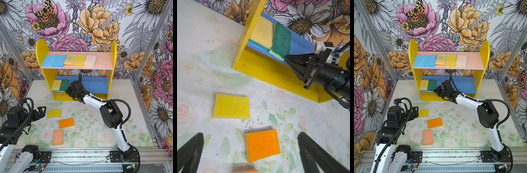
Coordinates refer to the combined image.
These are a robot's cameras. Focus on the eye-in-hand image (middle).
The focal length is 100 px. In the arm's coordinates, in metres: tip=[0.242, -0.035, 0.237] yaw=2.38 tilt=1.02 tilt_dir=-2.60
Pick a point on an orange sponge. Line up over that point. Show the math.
Orange sponge: pixel (262, 145)
Where the gripper would land: (218, 140)
Offset right in the image ≈ 0.132 m
Offset up in the image ≈ -0.014 m
Image right, in the arm's axes = (cos(yaw), sin(yaw)) = (cos(2.38), sin(2.38)) = (-0.724, 0.690)
Image up, in the arm's axes = (-sin(yaw), cos(yaw)) = (-0.690, -0.724)
Move = offset right × image right + offset up × image up = 0.132 × (-0.724, 0.690) + (-0.014) × (-0.690, -0.724) = (-0.086, 0.101) m
Goal = tip + move = (0.242, -0.035) + (-0.086, 0.101) = (0.156, 0.066) m
Length of the move = √((-0.086)² + 0.101²) = 0.133 m
Lined up before moving (within 0.02 m)? 0.133 ≥ 0.02, so no
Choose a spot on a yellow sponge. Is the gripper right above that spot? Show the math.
Yellow sponge: pixel (231, 107)
Where the gripper would land: (218, 140)
Offset right in the image ≈ 0.025 m
Offset up in the image ≈ 0.089 m
Image right, in the arm's axes = (cos(yaw), sin(yaw)) = (cos(2.38), sin(2.38)) = (-0.724, 0.690)
Image up, in the arm's axes = (-sin(yaw), cos(yaw)) = (-0.690, -0.724)
Move = offset right × image right + offset up × image up = 0.025 × (-0.724, 0.690) + 0.089 × (-0.690, -0.724) = (-0.080, -0.047) m
Goal = tip + move = (0.242, -0.035) + (-0.080, -0.047) = (0.162, -0.082) m
Length of the move = √((-0.080)² + (-0.047)²) = 0.093 m
Lined up (within 0.02 m)? 0.093 ≥ 0.02, so no
